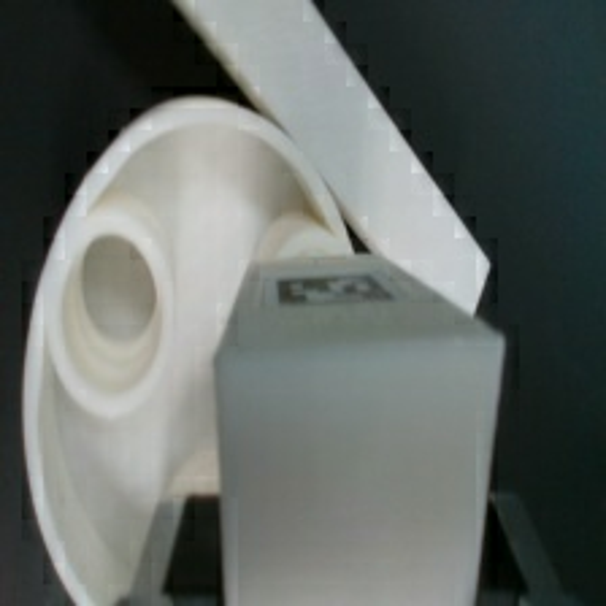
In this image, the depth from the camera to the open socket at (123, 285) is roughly 5 in.
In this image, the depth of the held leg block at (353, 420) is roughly 2 in.
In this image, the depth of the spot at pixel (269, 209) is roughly 6 in.
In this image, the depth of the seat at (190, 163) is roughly 5 in.
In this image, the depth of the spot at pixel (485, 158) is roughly 7 in.
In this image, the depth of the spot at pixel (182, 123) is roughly 4 in.
